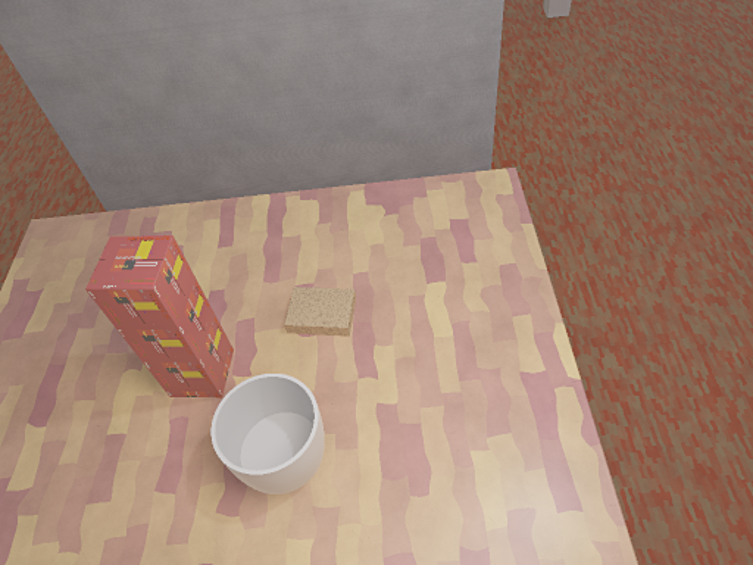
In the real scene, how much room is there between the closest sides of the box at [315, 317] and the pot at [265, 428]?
11.8 cm
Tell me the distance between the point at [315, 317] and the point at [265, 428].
17.2 cm
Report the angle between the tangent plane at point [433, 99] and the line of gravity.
0 deg
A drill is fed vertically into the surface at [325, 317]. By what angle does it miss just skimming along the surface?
90 deg
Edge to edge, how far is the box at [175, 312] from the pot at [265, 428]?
5.8 cm
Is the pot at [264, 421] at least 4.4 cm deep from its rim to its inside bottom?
yes
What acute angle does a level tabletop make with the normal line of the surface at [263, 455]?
90 deg
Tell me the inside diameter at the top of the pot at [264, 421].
11.5 cm
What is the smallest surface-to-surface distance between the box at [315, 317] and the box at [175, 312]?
7.9 cm
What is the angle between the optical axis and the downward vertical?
39 deg
